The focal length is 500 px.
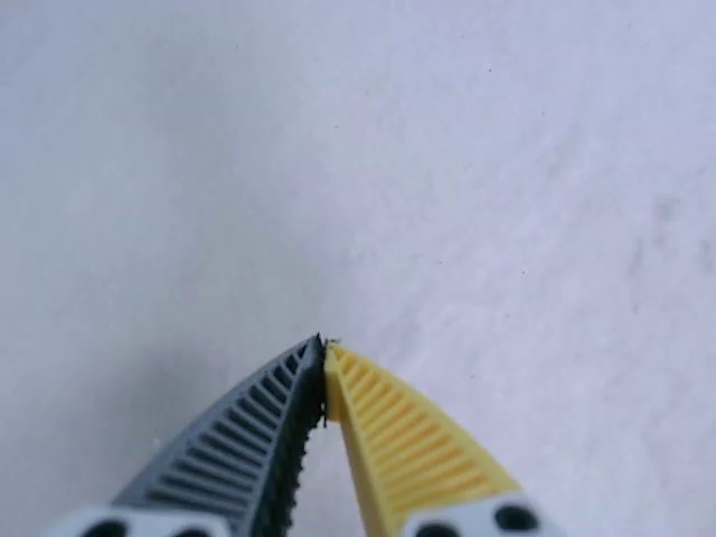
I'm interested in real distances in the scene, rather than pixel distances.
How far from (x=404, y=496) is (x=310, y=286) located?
113 millimetres

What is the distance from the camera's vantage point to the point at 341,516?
0.163 metres

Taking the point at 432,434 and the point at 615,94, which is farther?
the point at 615,94

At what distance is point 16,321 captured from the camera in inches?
7.30

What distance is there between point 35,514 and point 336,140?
17.1cm

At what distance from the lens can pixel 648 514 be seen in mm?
163

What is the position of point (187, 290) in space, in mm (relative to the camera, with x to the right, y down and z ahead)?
(-64, 7, 189)

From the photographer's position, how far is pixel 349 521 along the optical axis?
0.163m

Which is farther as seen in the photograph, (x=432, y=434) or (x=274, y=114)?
(x=274, y=114)

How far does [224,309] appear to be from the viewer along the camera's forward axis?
0.187 m

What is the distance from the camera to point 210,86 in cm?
22.0

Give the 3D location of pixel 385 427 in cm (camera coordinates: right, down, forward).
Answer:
(0.5, 3.1, 10.0)

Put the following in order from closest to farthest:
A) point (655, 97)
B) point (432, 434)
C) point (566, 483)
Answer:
point (432, 434) → point (566, 483) → point (655, 97)

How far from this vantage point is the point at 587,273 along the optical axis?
19.1 cm

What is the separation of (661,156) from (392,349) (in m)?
0.137

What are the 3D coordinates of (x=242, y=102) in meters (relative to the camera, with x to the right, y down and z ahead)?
(-0.050, -0.072, 0.217)

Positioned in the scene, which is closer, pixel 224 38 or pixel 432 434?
pixel 432 434

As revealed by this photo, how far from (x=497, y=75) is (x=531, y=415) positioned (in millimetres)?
143

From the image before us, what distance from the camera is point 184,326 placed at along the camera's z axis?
7.27 inches

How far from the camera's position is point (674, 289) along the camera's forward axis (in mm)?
188

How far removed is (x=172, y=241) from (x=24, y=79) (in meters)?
0.107

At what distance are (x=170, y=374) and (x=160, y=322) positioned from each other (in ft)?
0.064

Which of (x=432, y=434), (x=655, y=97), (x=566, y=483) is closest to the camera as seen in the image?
(x=432, y=434)
